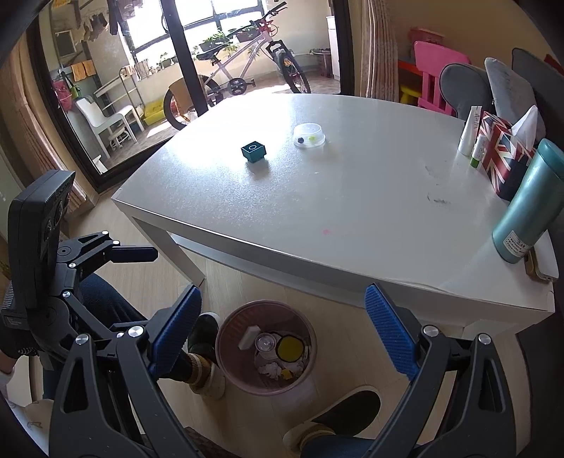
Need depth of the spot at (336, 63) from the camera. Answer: 182.0 centimeters
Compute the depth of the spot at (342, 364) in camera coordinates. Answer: 50.6 centimeters
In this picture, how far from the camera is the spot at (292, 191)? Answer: 29.9 centimeters
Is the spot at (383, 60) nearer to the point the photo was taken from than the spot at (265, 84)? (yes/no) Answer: Yes
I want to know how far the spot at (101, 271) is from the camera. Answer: 86.3 centimeters
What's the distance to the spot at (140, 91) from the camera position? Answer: 207.0 centimeters
